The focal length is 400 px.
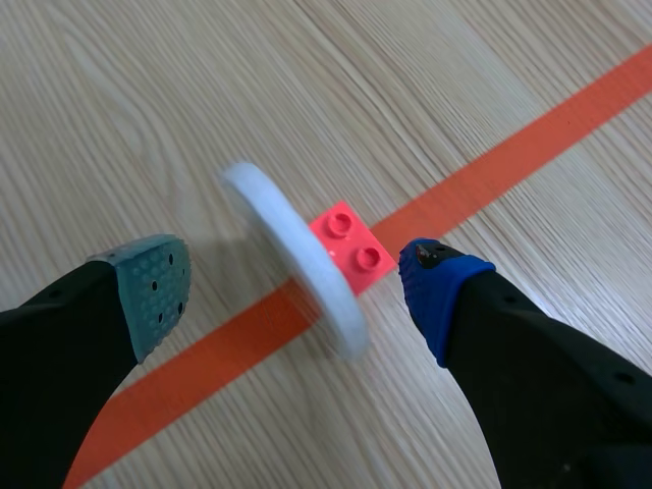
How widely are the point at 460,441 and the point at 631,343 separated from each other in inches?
3.30

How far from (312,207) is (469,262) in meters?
0.080

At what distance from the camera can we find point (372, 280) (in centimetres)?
16.0

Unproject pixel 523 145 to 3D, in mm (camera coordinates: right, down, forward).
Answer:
(89, -46, 185)

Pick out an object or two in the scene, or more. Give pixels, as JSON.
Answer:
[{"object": "white leaf card", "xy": [296, 256]}]

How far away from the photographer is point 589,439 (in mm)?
65

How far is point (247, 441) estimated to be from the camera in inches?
5.69

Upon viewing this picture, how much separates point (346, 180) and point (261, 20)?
94 millimetres

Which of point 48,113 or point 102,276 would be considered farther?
point 48,113

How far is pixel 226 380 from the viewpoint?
14.9 cm

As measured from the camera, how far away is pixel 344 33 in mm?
195

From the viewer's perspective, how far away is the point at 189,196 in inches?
6.60

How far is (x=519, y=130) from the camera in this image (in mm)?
187

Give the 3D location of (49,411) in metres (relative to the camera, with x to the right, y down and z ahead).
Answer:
(-0.054, 0.032, 0.076)

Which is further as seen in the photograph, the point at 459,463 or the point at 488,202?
the point at 488,202

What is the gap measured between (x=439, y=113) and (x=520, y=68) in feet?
0.169

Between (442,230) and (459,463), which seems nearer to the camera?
(459,463)

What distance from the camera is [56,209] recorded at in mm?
162
